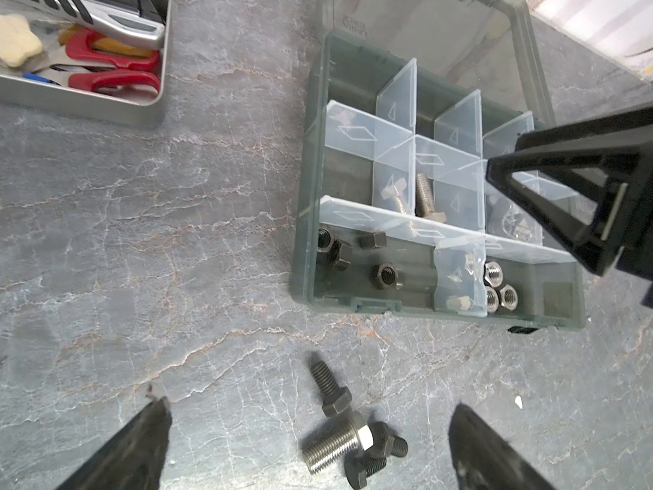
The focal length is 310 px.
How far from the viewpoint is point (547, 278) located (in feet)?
1.128

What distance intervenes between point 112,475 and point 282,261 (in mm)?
173

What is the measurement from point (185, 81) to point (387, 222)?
0.591 feet

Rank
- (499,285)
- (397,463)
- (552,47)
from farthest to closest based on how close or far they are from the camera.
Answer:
(552,47) > (499,285) > (397,463)

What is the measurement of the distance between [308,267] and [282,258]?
0.045 metres

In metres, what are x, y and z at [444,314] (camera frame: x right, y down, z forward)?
(0.090, 0.050, 0.247)

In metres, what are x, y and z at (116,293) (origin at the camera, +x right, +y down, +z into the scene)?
(-0.131, 0.028, 0.185)

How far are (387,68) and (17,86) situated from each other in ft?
0.830

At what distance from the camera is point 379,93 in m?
0.290

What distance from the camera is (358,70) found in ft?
0.868

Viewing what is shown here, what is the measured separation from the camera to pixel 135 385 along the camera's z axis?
184 mm

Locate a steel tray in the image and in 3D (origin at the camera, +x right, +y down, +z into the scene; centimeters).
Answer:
(143, 115), at (-11.8, -7.8, 19.0)

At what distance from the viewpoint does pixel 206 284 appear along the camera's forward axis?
8.26 inches

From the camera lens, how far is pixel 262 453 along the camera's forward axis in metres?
0.212

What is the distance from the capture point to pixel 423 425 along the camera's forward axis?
274 mm

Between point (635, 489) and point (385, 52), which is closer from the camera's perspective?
point (385, 52)

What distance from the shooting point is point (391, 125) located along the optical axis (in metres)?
0.232

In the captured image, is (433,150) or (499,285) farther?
(499,285)
